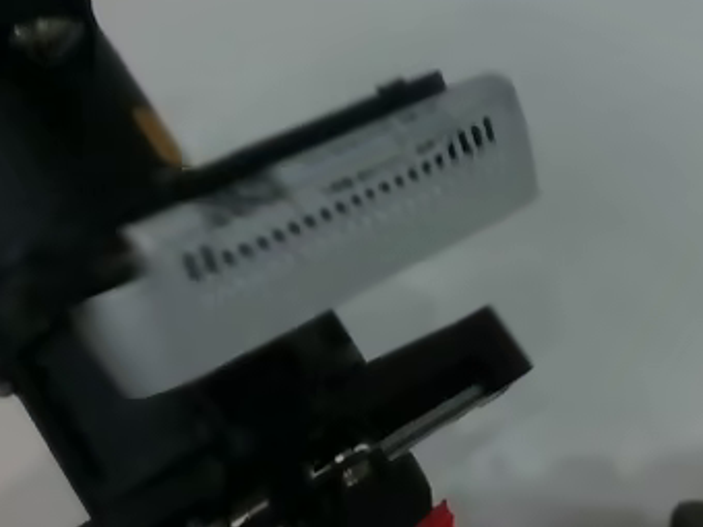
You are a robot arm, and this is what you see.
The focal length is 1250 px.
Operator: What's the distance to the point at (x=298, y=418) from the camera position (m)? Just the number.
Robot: 0.224
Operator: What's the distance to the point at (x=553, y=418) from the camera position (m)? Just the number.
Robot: 0.338
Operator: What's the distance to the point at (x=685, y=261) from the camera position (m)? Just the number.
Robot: 0.352
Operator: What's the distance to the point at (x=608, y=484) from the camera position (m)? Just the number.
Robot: 0.316
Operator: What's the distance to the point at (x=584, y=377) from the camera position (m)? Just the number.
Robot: 0.341
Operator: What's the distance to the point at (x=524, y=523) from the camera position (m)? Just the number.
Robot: 0.321
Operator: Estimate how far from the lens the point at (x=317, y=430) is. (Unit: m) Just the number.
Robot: 0.225
